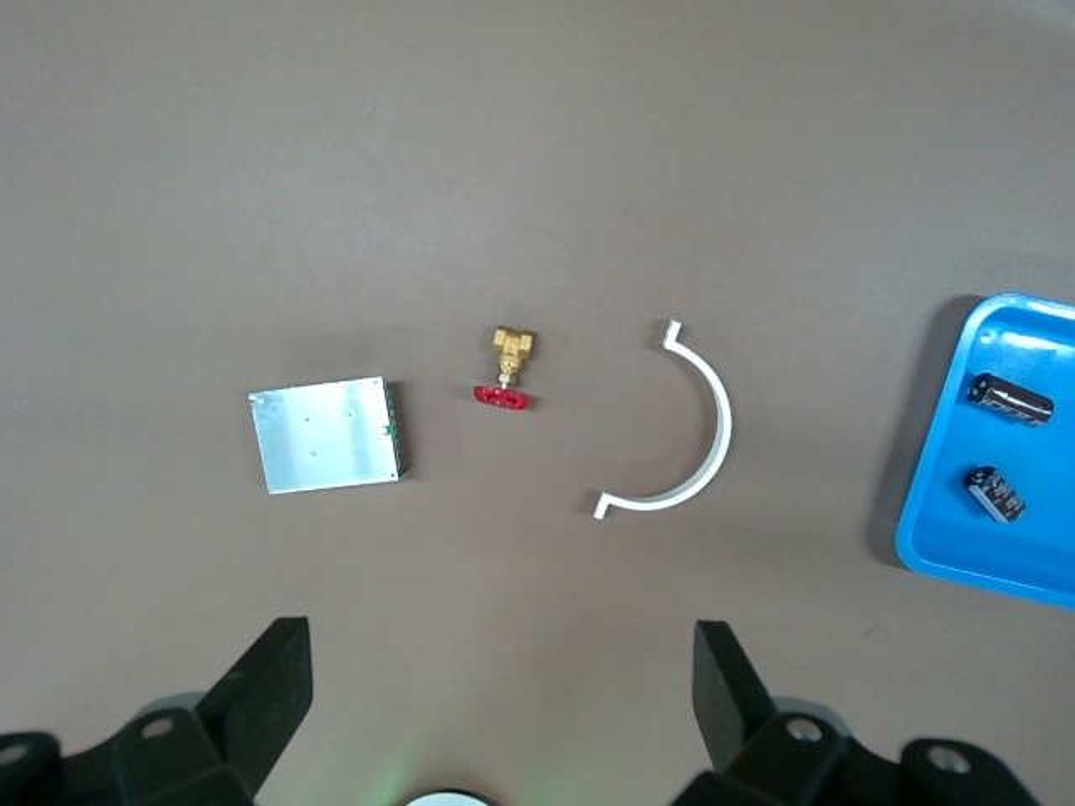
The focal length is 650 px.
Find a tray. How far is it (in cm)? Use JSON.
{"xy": [1023, 561], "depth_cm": 61.6}
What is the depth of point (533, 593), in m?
0.659
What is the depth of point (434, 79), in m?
0.590
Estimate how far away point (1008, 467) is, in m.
0.604
